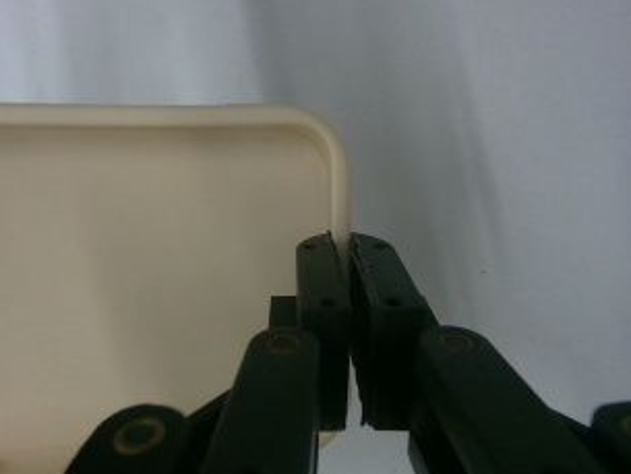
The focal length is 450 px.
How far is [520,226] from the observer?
13.8 centimetres

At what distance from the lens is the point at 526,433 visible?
5.1 cm

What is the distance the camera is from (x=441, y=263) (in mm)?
150

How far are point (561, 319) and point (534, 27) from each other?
8.7 cm

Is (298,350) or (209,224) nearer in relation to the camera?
(298,350)

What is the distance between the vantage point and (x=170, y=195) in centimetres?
11.0

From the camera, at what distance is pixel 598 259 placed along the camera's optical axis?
0.127 m

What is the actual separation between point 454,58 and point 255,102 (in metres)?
0.083

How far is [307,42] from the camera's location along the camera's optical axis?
0.177 m

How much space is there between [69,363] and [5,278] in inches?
1.12

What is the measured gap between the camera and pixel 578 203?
0.130 meters

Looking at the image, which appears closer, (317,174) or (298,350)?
(298,350)

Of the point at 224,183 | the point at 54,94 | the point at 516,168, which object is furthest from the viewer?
the point at 54,94

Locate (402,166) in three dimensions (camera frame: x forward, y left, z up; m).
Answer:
(0.157, -0.030, 0.024)

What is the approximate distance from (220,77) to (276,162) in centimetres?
11.1

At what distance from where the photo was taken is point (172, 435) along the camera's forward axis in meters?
0.053

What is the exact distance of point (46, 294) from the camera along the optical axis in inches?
4.53

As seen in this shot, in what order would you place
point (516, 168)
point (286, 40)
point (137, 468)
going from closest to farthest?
point (137, 468)
point (516, 168)
point (286, 40)

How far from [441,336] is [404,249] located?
0.087 m

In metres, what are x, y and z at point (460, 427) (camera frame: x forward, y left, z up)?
(0.055, -0.018, -0.023)

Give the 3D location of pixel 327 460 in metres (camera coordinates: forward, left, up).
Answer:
(0.174, -0.005, -0.088)

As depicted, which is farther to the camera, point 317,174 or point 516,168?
point 516,168

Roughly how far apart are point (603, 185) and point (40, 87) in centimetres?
30.7
